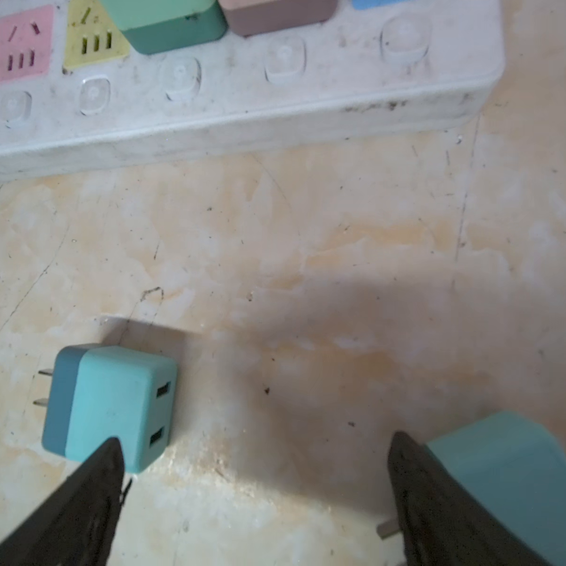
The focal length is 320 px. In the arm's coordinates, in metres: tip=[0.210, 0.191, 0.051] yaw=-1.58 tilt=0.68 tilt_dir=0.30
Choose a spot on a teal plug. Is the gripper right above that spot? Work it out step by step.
Teal plug: at (113, 406)
Spot straight below the gripper: (273, 420)
Offset right in the picture ≈ -0.059 m
Offset up in the picture ≈ 0.007 m
Picture right, in the arm's axes = (cos(yaw), sin(yaw)) = (cos(-1.58), sin(-1.58)) = (-0.009, -1.000)
Picture up, in the arm's axes = (-sin(yaw), cos(yaw)) = (1.000, -0.009)
Move = offset right × picture right + offset up × picture up = -0.059 × (-0.009, -1.000) + 0.007 × (1.000, -0.009) = (0.008, 0.059) m
New position = tip + move = (0.210, 0.191) + (0.008, 0.059) = (0.218, 0.250) m
Length of the move = √(0.008² + 0.059²) = 0.060 m
Lined up (within 0.02 m)? 0.060 ≥ 0.02, so no
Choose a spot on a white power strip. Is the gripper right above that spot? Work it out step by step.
White power strip: at (187, 112)
Spot straight below the gripper: (273, 420)
Offset right in the picture ≈ -0.027 m
Offset up in the picture ≈ 0.117 m
Picture right, in the arm's axes = (cos(yaw), sin(yaw)) = (cos(-1.58), sin(-1.58)) = (-0.009, -1.000)
Picture up, in the arm's axes = (-sin(yaw), cos(yaw)) = (1.000, -0.009)
Move = offset right × picture right + offset up × picture up = -0.027 × (-0.009, -1.000) + 0.117 × (1.000, -0.009) = (0.117, 0.026) m
New position = tip + move = (0.210, 0.191) + (0.117, 0.026) = (0.327, 0.217) m
Length of the move = √(0.117² + 0.026²) = 0.120 m
Lined up (within 0.02 m)? 0.120 ≥ 0.02, so no
